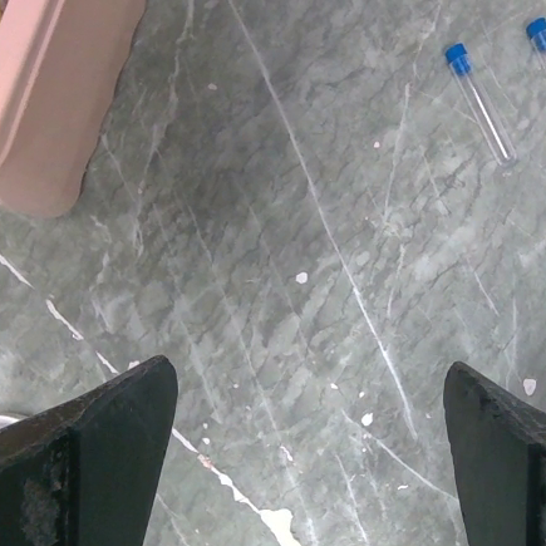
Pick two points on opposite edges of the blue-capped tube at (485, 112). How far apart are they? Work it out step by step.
True size ≈ 8.5 cm
Endpoints: (452, 45), (511, 164)
Size in the image = √((511 - 452)² + (164 - 45)²) = 133 px
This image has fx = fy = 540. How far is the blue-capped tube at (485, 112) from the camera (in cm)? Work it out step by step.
Distance = focal length × true size / size in the image = 540 × 8.5 / 133 = 34.5 cm
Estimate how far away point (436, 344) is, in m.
0.339
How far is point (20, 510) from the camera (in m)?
0.075
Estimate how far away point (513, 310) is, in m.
0.346
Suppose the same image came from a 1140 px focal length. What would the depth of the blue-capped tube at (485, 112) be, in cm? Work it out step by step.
Distance = focal length × true size / size in the image = 1140 × 8.5 / 133 = 72.9 cm
